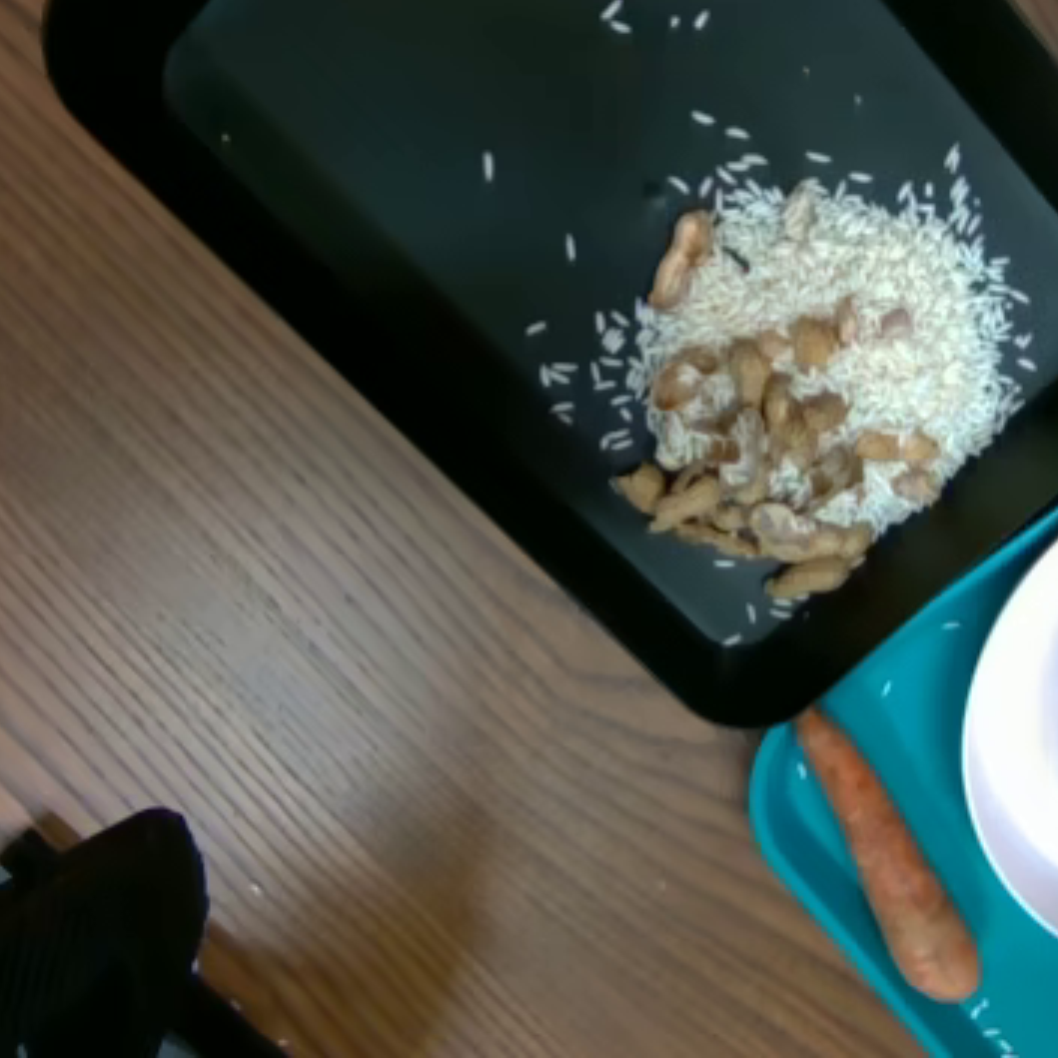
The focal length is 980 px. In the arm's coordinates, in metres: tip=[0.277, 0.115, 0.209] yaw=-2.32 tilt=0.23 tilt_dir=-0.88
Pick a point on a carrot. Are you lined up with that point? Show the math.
Carrot: at (927, 939)
Spot straight below the gripper: (644, 478)
Gap right in the picture ≈ 0.093 m
Gap up in the picture ≈ -0.148 m
Picture right, in the arm's axes = (cos(yaw), sin(yaw)) = (cos(-2.32), sin(-2.32)) = (-0.681, -0.732)
Picture up, in the arm's axes = (-sin(yaw), cos(yaw)) = (0.732, -0.681)
Move = gap right * picture right + gap up * picture up = 0.093 * (-0.681, -0.732) + (-0.148) * (0.732, -0.681) = (-0.172, 0.033) m
Target = tip + move = (0.277, 0.115) + (-0.172, 0.033) = (0.105, 0.148) m
Distance to move = sqrt((-0.172)^2 + 0.033^2) = 0.175 m
Lined up (within 0.02 m)? 0.175 >= 0.02, so no
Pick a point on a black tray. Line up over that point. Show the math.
Black tray: at (277, 94)
Spot straight below the gripper: (644, 478)
Gap right in the picture ≈ -0.104 m
Gap up in the picture ≈ 0.108 m
Picture right, in the arm's axes = (cos(yaw), sin(yaw)) = (cos(-2.32), sin(-2.32)) = (-0.681, -0.732)
Picture up, in the arm's axes = (-sin(yaw), cos(yaw)) = (0.732, -0.681)
Move = gap right * picture right + gap up * picture up = -0.104 * (-0.681, -0.732) + 0.108 * (0.732, -0.681) = (0.150, 0.003) m
Target = tip + move = (0.277, 0.115) + (0.150, 0.003) = (0.427, 0.118) m
Distance to move = sqrt(0.150^2 + 0.003^2) = 0.150 m
Lined up before moving (within 0.02 m)? 0.150 >= 0.02, so no
